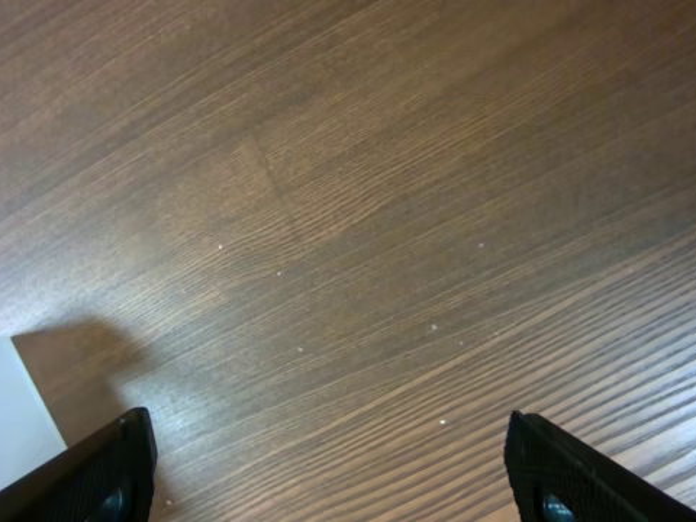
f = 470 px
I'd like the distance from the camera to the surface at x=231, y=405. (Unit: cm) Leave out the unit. 35.7
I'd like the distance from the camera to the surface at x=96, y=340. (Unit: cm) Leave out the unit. 37.4
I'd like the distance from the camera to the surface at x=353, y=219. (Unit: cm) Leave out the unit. 35.0
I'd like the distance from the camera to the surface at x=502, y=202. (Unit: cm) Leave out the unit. 33.6
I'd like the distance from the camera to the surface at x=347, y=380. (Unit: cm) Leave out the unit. 34.6
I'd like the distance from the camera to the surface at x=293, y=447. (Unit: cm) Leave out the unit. 35.0
